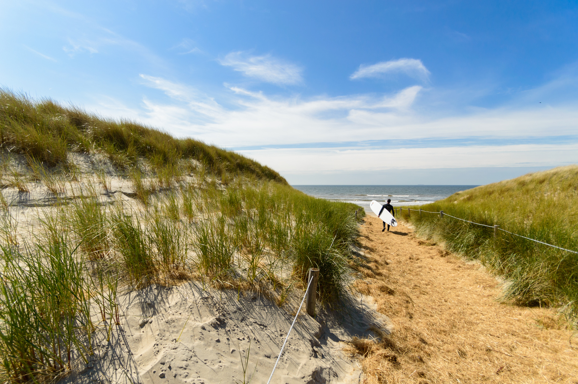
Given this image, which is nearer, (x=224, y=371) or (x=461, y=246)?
(x=224, y=371)

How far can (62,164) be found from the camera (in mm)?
5379

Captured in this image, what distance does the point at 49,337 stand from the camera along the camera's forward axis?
4.98ft

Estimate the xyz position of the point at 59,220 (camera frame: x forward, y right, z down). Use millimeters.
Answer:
(2951, -3031, 379)

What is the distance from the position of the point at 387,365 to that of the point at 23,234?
471 centimetres

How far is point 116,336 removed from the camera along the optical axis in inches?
70.8

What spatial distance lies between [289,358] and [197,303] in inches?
41.5

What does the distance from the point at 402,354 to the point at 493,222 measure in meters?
5.21

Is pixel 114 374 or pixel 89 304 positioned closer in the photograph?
pixel 114 374

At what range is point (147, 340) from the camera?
1.83 m

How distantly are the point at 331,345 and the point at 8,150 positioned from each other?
25.0 feet

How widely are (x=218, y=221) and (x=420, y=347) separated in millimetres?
3058

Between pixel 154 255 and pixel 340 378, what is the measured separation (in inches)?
94.2

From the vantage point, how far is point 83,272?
7.58ft

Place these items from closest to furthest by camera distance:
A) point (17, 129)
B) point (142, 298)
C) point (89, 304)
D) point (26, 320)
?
point (26, 320) < point (89, 304) < point (142, 298) < point (17, 129)

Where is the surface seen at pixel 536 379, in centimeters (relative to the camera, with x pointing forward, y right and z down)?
(228, 252, 191)

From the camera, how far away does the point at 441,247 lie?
23.5 ft

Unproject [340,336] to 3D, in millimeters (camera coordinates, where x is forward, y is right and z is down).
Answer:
(2742, 627, 1780)

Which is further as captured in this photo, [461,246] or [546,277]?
[461,246]

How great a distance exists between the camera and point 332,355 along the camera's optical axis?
243cm

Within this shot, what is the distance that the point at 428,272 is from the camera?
17.7 ft

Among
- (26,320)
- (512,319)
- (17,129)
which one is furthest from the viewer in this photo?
(17,129)

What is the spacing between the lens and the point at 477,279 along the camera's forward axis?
4.74m
